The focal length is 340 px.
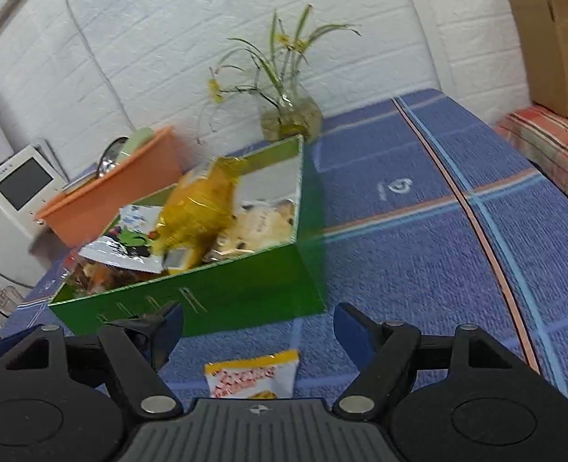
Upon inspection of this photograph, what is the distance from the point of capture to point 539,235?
208 mm

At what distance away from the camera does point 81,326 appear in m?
0.298

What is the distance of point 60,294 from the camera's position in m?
0.307

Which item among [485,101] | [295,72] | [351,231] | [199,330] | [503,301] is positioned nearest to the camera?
[503,301]

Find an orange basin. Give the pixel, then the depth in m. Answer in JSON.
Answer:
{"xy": [118, 187], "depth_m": 0.515}

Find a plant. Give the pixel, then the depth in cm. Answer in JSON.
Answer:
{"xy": [290, 114], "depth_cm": 54.6}

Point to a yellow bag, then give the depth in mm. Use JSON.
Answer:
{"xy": [199, 205], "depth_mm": 238}

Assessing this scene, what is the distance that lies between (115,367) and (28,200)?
87.4 centimetres

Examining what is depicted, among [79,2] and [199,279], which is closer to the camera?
[199,279]

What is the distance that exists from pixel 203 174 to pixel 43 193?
0.733m

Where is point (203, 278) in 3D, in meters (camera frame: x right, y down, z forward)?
(-0.057, 0.034, 0.235)

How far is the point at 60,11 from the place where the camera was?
544 millimetres

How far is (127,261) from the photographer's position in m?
0.265

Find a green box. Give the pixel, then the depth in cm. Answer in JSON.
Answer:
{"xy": [250, 291], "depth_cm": 24.0}

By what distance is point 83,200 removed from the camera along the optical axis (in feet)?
1.686

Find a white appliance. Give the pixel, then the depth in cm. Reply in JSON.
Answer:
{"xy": [4, 210], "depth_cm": 61.4}

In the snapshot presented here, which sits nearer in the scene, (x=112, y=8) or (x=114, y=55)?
(x=112, y=8)

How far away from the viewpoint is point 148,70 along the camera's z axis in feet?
2.075

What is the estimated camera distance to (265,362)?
229 mm

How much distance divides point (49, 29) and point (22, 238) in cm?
53.3

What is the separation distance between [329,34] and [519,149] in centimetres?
42.3

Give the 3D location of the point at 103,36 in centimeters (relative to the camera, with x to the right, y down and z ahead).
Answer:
(-39.7, -43.7, 58.7)

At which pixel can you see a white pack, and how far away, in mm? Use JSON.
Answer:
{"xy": [127, 241], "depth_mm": 275}
